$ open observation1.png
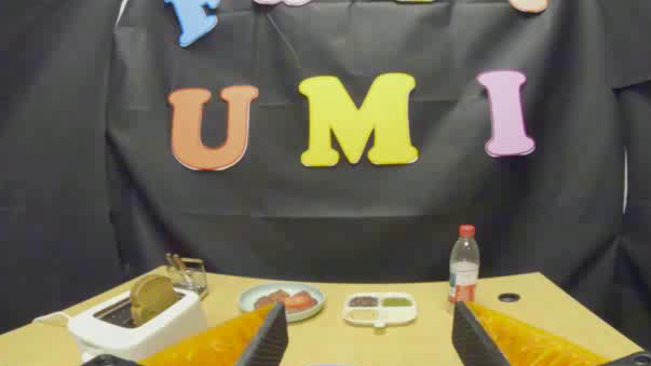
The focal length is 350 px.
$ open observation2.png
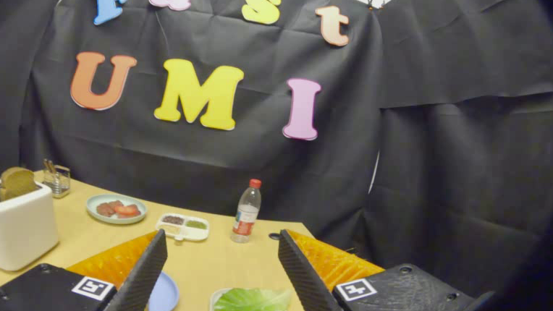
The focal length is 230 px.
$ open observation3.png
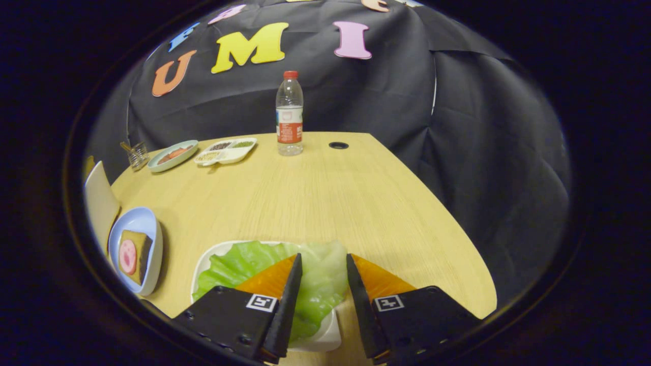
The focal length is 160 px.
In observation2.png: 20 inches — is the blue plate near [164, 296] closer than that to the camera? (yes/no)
yes
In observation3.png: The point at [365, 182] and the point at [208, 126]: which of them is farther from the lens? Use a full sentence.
Comparing how far the point at [365, 182] and the point at [208, 126] are from the camera, the farther is the point at [208, 126].
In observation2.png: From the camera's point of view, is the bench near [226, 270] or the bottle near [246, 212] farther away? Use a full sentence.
Ranking the bottle near [246, 212] and the bench near [226, 270] by depth, the farther comes out as the bottle.
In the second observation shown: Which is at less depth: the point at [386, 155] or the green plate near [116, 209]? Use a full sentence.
Of the point at [386, 155] and the green plate near [116, 209], the shallower in depth is the green plate near [116, 209].
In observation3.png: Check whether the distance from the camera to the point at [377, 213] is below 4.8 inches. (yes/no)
no
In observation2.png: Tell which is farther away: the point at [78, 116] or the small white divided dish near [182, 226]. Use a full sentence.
Given the point at [78, 116] and the small white divided dish near [182, 226], the farther one from the lens is the point at [78, 116].
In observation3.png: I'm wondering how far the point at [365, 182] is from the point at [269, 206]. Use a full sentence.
The 3D distance between the point at [269, 206] and the point at [365, 182] comes to 7.2 inches.
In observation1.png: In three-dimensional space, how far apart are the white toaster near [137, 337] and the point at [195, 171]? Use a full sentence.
From the white toaster near [137, 337] to the point at [195, 171] it is 33.0 inches.
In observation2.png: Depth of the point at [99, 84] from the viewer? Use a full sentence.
The camera sees the point at [99, 84] at a depth of 30.5 inches.
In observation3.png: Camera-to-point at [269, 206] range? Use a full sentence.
The point at [269, 206] is at a depth of 9.1 inches.
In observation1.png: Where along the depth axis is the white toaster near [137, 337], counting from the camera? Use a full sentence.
Judging by eye, the white toaster near [137, 337] is 12.9 inches from the camera.
